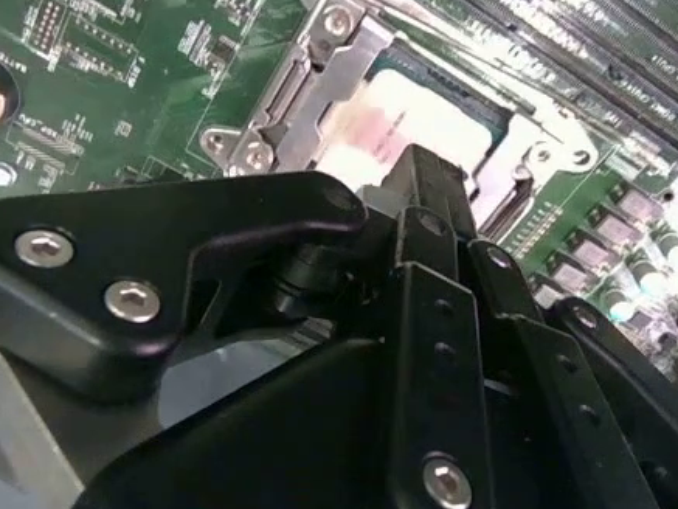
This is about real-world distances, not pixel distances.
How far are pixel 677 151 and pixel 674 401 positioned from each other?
10.2 cm

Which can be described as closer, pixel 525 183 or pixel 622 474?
pixel 622 474

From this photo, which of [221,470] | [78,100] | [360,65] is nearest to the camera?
[221,470]

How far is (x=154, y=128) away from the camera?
0.187 m

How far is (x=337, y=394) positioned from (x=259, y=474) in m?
0.017

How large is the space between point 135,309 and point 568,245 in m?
0.158

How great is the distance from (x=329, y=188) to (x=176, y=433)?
5.9 centimetres

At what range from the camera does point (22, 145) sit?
0.194 metres

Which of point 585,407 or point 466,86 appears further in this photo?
point 466,86

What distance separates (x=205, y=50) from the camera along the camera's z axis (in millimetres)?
173

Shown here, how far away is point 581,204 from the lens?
189mm

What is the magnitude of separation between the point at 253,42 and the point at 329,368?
0.387ft

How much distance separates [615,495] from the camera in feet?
0.231

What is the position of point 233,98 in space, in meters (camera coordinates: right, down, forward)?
(-0.031, -0.046, 0.180)

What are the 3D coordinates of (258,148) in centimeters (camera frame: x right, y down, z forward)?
(-2.4, -3.1, 18.1)

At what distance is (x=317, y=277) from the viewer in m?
0.111

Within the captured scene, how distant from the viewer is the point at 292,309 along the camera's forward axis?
0.110m

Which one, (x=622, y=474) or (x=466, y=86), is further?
(x=466, y=86)

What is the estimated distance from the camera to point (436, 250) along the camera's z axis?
0.114 m

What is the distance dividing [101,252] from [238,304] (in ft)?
0.107

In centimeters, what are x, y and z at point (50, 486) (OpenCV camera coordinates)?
(-3.0, 2.4, 6.8)

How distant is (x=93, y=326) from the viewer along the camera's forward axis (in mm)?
68

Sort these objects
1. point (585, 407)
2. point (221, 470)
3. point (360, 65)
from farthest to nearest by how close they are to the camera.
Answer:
point (360, 65)
point (585, 407)
point (221, 470)
